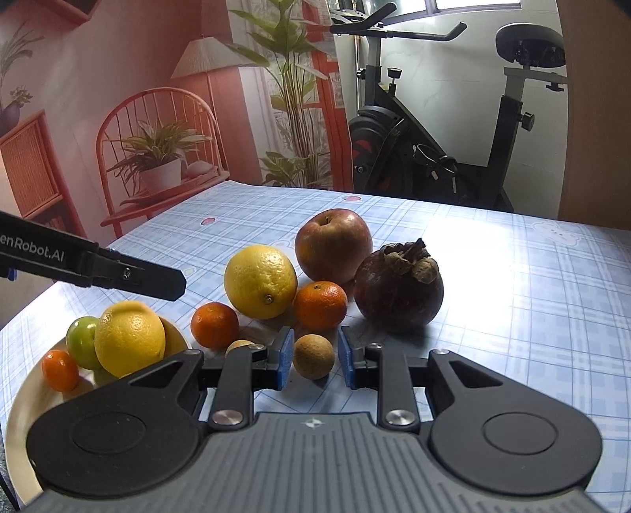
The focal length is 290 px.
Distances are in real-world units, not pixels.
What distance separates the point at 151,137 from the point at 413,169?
36.28 inches

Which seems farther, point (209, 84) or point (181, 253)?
point (209, 84)

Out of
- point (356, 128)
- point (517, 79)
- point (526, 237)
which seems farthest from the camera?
point (356, 128)

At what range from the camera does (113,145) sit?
27.05 inches

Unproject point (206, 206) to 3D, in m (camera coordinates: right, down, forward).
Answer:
(-0.191, -0.098, 0.503)

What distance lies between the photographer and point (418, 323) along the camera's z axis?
0.170 m

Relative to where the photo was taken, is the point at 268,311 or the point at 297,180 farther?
the point at 297,180

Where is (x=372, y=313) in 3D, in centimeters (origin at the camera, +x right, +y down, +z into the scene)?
(3.8, 3.3, 18.1)

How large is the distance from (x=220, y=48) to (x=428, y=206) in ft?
2.737

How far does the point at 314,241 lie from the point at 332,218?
26 mm

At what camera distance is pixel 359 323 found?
0.208 metres

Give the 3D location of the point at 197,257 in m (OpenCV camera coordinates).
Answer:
(-0.140, -0.004, 0.340)

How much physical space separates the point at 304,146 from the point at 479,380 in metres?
1.053

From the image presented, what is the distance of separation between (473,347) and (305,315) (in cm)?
11.6

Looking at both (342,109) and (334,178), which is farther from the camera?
(334,178)

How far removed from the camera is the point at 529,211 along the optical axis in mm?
910

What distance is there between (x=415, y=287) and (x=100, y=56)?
100.3cm

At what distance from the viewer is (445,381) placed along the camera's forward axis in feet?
0.226

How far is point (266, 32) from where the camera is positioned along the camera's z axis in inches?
30.20

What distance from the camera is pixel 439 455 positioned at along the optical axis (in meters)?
0.043

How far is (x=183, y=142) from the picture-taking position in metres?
0.808

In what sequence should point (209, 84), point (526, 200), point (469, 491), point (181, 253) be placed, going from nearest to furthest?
1. point (469, 491)
2. point (181, 253)
3. point (209, 84)
4. point (526, 200)

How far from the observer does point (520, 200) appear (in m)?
0.929
